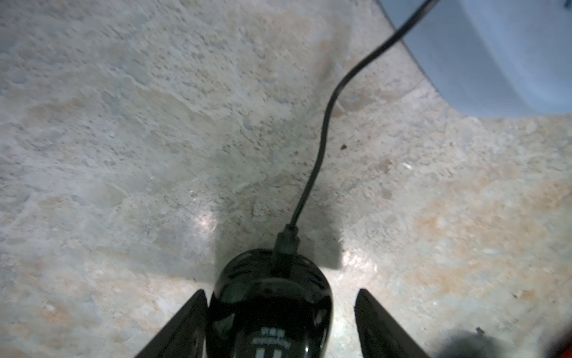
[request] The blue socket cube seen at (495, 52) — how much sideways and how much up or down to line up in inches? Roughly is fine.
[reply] Right: 2 inches, up: 4 inches.
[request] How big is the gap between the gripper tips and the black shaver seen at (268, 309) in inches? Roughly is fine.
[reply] 1 inch.
